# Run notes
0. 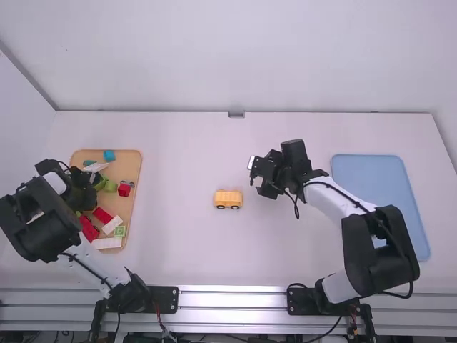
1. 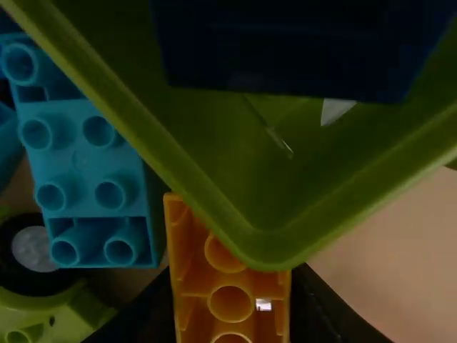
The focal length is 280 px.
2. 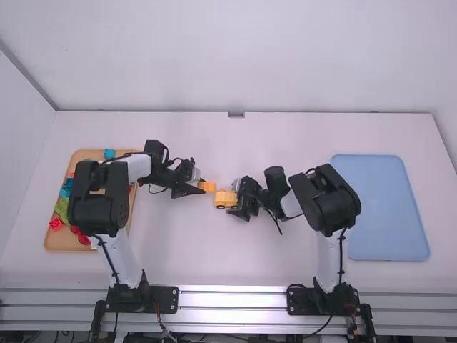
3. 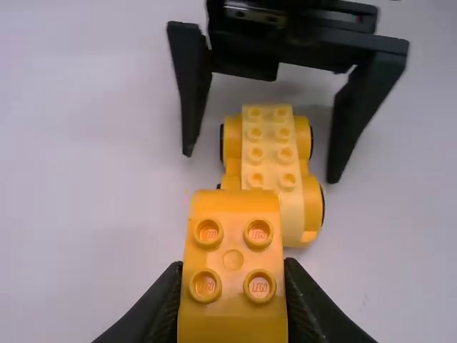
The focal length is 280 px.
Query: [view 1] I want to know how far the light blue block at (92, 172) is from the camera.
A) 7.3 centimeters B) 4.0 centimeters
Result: A
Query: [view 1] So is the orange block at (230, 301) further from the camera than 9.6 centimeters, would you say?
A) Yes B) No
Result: B
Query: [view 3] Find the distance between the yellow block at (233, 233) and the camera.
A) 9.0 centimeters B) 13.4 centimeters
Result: A
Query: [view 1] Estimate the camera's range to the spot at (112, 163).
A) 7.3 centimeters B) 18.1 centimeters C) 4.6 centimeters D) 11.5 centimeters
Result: A
